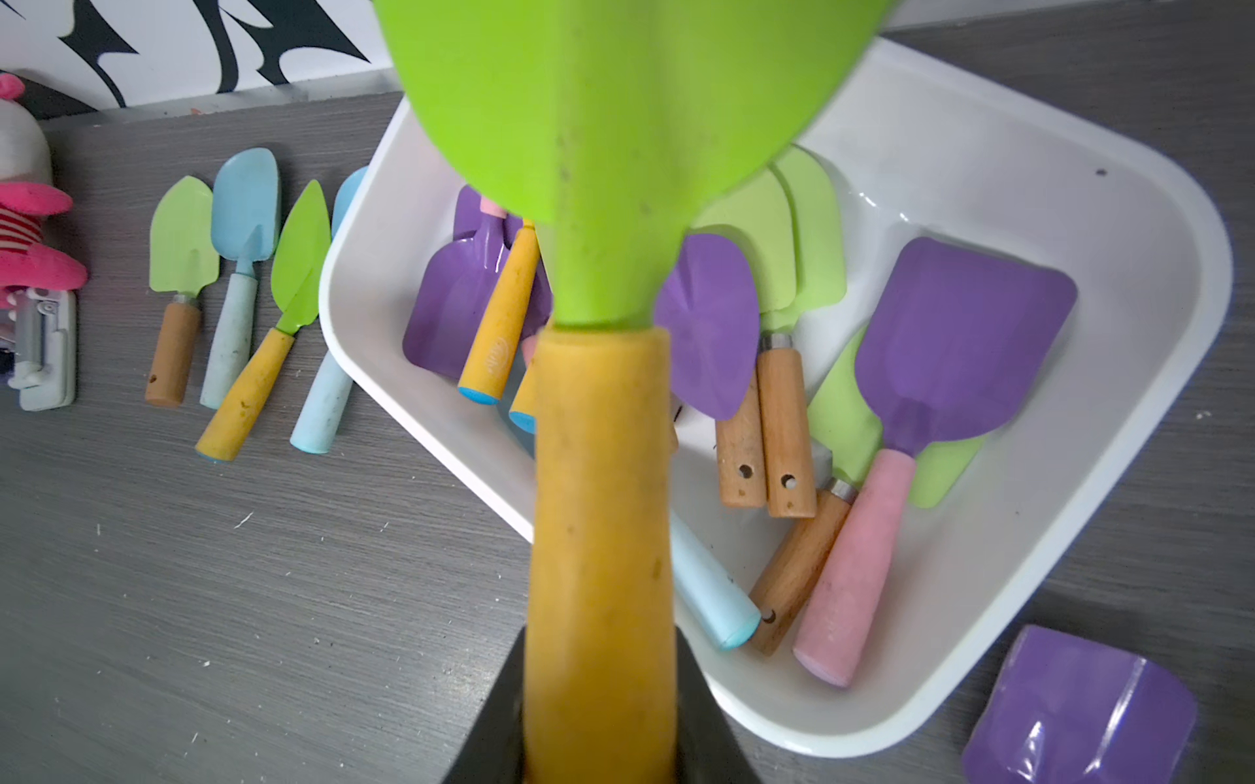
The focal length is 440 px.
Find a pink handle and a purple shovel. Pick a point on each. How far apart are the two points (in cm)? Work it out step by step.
Pink handle: pixel (838, 616), depth ≈ 19.4 cm
Purple shovel: pixel (969, 317), depth ≈ 20.3 cm
Gap in the image plane ≈ 14.1 cm
Depth gap = 20.3 - 19.4 = 0.9 cm
Straight-line distance = sqrt(gap in the image plane^2 + depth gap^2) = sqrt(14.1^2 + 0.9^2) = 14.1 cm
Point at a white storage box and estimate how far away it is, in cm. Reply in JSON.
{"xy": [952, 159], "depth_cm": 20.2}
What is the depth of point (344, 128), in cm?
35.2
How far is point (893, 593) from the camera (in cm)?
19.6
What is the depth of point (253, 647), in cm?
34.9
